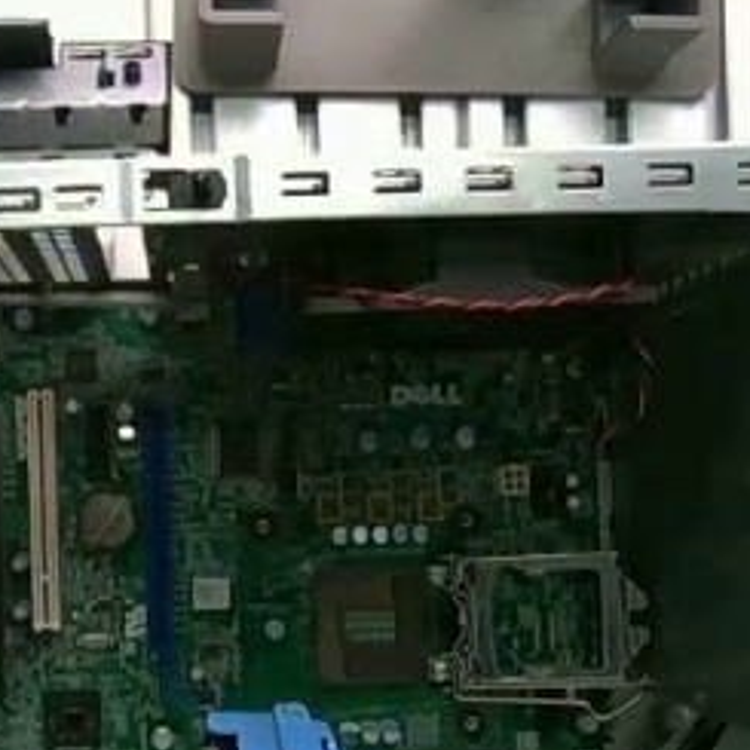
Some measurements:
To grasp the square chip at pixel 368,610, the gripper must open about 0.042 metres.
